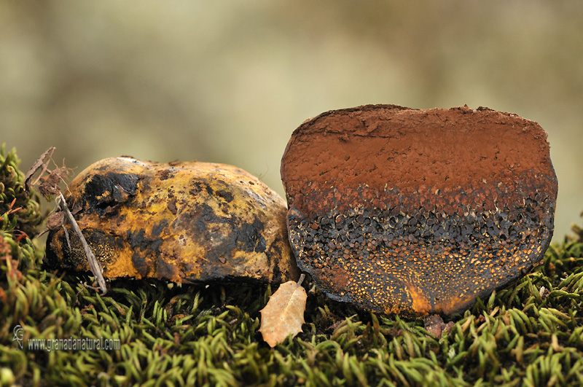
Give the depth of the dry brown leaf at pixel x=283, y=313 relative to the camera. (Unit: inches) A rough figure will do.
About 6 inches from the camera.
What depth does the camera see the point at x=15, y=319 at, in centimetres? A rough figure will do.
The point at x=15, y=319 sits about 13 centimetres away.
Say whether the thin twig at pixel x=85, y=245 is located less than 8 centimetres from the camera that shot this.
Nope
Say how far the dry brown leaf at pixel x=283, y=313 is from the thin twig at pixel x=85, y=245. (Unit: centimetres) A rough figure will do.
Approximately 5 centimetres.
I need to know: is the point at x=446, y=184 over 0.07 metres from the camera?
Yep
